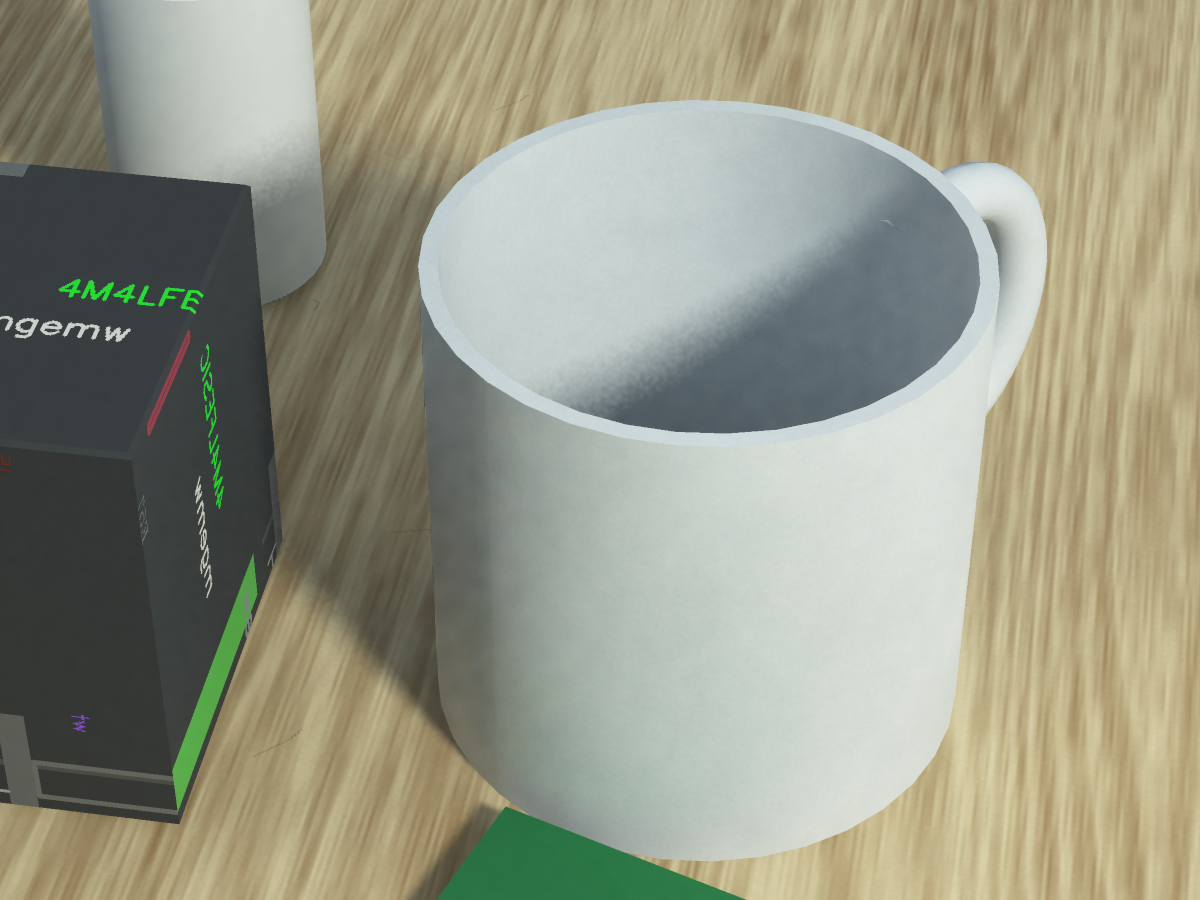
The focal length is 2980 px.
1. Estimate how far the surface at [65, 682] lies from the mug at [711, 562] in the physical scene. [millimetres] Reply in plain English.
The straight-line distance between the mug at [711, 562] and the surface at [65, 682] is 108 millimetres.
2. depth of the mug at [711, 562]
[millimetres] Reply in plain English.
The photo places the mug at [711, 562] at a depth of 444 millimetres.
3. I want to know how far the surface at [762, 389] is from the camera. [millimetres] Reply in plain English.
In camera coordinates, the surface at [762, 389] has a depth of 532 millimetres.
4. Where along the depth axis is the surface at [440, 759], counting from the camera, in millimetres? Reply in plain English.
From the viewpoint of this photo, the surface at [440, 759] is 504 millimetres away.
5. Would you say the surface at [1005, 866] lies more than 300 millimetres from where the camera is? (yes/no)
yes
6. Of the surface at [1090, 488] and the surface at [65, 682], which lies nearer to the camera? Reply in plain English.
Looking at the surface at [1090, 488] and the surface at [65, 682], the camera sits closer to the surface at [65, 682].
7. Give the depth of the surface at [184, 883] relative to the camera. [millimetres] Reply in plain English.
The surface at [184, 883] lies at roughly 482 millimetres from the camera.
